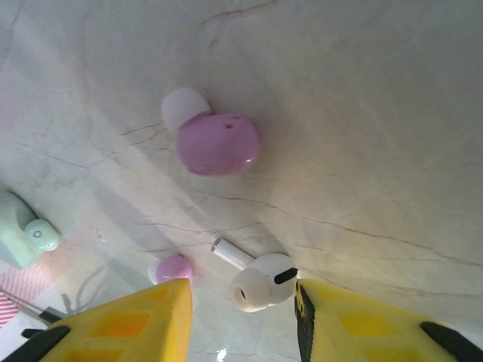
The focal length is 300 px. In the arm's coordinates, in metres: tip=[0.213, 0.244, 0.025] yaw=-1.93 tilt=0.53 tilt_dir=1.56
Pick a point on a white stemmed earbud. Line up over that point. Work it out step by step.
White stemmed earbud: at (260, 281)
Spot straight below the gripper: (245, 289)
Gap right in the image: about 0.003 m
Gap up in the image: about 0.002 m
Image right, in the arm's axes = (cos(yaw), sin(yaw)) = (cos(-1.93), sin(-1.93)) = (-0.352, -0.936)
Image up, in the arm's axes = (-sin(yaw), cos(yaw)) = (0.936, -0.352)
Move = gap right * image right + gap up * image up = 0.003 * (-0.352, -0.936) + 0.002 * (0.936, -0.352) = (0.001, -0.004) m
Goal = tip + move = (0.213, 0.244) + (0.001, -0.004) = (0.214, 0.240) m
Length of the move = sqrt(0.001^2 + (-0.004)^2) = 0.004 m
Lined up already (within 0.02 m)? 0.004 < 0.02, so yes
